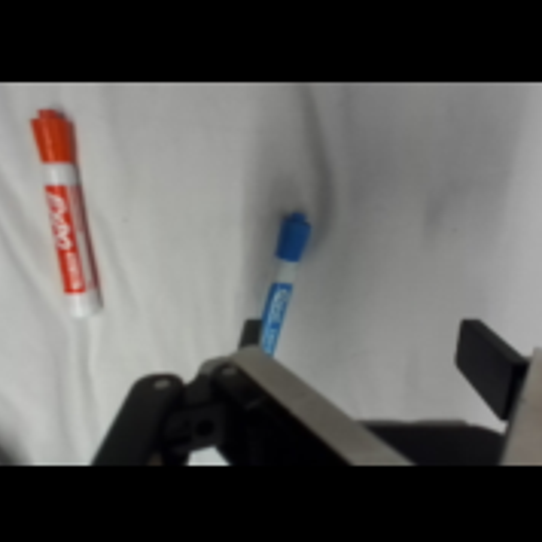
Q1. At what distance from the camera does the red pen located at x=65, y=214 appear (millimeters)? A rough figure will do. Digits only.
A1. 217

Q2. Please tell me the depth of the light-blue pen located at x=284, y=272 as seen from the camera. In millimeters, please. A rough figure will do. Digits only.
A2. 221

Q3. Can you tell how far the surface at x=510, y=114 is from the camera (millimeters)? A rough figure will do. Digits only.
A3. 220

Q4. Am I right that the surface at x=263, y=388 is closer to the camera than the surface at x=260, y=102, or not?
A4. yep

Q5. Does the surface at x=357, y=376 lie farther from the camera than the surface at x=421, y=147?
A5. yep

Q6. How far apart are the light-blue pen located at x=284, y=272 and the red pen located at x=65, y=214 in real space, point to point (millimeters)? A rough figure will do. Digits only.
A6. 130

